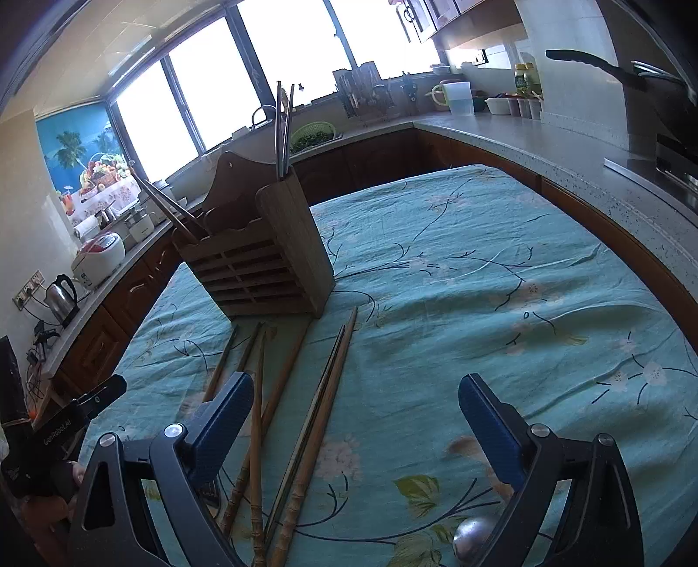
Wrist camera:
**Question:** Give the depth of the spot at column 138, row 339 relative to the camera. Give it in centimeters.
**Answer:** Approx. 38.6 centimeters.

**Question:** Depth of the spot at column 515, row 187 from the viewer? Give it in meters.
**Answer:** Approx. 0.359 meters.

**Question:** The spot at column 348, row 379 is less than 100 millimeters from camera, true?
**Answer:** No.

